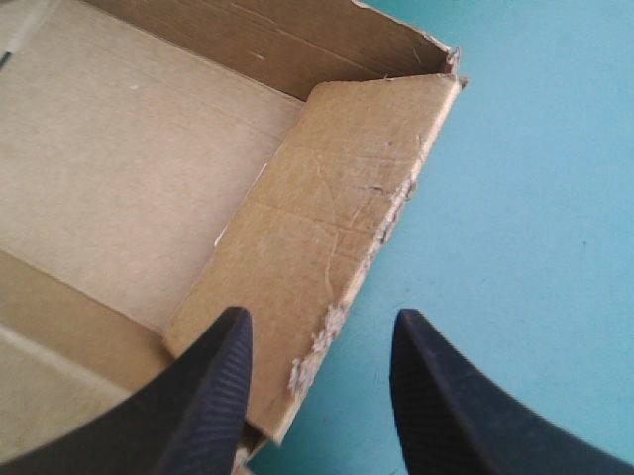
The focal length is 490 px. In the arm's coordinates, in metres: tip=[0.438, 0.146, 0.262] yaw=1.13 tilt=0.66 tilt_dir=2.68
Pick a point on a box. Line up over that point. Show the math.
Box: pixel (210, 155)
Going straight down, the gripper lands at: (315, 349)
Error right in the image ≈ -0.064 m
Error up in the image ≈ 0.117 m
Image right, in the arm's axes = (cos(yaw), sin(yaw)) = (cos(1.13), sin(1.13)) = (0.427, 0.904)
Image up, in the arm's axes = (-sin(yaw), cos(yaw)) = (-0.904, 0.427)
Move = error right · image right + error up · image up = -0.064 · (0.427, 0.904) + 0.117 · (-0.904, 0.427) = (-0.133, -0.008) m
Target = tip + move = (0.438, 0.146) + (-0.133, -0.008) = (0.305, 0.138) m
Length of the move = √((-0.133)² + (-0.008)²) = 0.133 m
Lined up already (within 0.02 m)? 0.133 ≥ 0.02, so no
